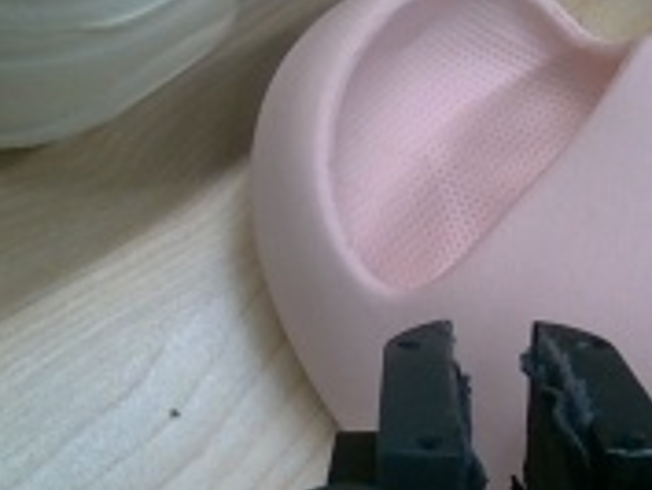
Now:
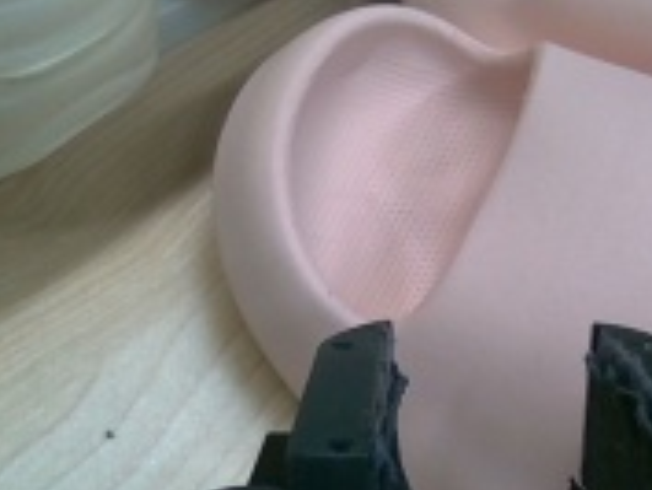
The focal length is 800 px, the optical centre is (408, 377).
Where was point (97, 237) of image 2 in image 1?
[164, 200]
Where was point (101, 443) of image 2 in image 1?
[166, 422]
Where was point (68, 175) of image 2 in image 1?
[133, 130]
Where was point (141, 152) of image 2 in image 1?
[210, 110]
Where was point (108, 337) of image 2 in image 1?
[174, 308]
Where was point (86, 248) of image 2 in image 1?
[152, 211]
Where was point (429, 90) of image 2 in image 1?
[522, 59]
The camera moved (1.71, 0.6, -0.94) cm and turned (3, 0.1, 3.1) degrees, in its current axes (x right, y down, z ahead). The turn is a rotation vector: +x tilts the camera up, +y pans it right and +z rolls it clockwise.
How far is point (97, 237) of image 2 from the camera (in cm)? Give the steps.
Same point in image 1: (164, 200)
Lens distortion: small
Without the rotation = (164, 200) rotated by (-3, -0.1, -3.1) degrees = (157, 257)
Parallax in x = 157 - 97 = 60 px
Pixels from centre = 157 - 408 = -251 px
Depth = (focal length * move right - pixels from centre * move ahead) / parallax = (800 * 1.71 - (-251) * (-0.94)) / 60 = (1368 - 235.94) / 60 = 1132.06 / 60 = 18.9 cm
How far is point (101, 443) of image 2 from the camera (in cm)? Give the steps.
Same point in image 1: (166, 422)
Lens distortion: small
Without the rotation = (166, 422) rotated by (-3, -0.1, -3.1) degrees = (167, 477)
Parallax in x = 167 - 101 = 66 px
Pixels from centre = 167 - 408 = -241 px
Depth = (focal length * move right - pixels from centre * move ahead) / parallax = (800 * 1.71 - (-241) * (-0.94)) / 66 = (1368 - 226.54) / 66 = 1141.46 / 66 = 17.3 cm
